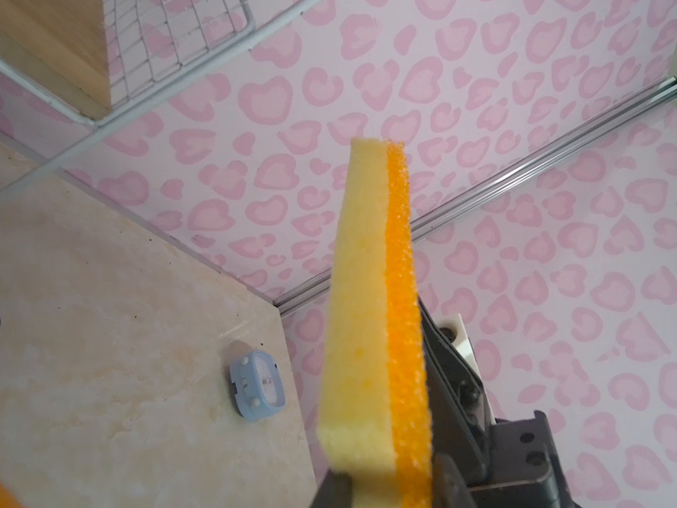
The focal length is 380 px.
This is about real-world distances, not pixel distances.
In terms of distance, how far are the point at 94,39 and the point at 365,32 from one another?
0.393 meters

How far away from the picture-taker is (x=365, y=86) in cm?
55.9

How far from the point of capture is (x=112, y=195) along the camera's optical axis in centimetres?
58.2

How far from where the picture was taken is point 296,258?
0.805m

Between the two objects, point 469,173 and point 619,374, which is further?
point 469,173

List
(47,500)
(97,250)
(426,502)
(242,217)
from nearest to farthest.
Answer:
1. (426,502)
2. (47,500)
3. (97,250)
4. (242,217)

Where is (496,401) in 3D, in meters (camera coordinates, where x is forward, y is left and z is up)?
(0.650, -0.286, -0.249)

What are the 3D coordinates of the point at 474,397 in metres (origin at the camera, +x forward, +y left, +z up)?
(0.173, -0.065, -0.064)

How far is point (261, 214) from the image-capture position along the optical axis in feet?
2.259

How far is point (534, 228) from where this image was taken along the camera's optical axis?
0.736 meters

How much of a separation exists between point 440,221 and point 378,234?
732 millimetres

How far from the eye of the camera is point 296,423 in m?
0.703

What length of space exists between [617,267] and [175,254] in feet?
2.502

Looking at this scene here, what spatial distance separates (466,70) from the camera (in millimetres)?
583

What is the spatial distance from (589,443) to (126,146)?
0.796 meters

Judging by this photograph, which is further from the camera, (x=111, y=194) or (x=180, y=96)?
(x=111, y=194)

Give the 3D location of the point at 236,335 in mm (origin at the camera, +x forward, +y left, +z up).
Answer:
(670, 165, -129)

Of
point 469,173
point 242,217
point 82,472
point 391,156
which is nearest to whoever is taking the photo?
point 391,156

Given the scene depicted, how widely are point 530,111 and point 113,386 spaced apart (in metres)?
0.747

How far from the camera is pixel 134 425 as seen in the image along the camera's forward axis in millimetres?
426

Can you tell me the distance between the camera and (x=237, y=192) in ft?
2.092

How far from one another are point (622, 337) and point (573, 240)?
0.190m

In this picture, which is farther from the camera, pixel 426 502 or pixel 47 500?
pixel 47 500
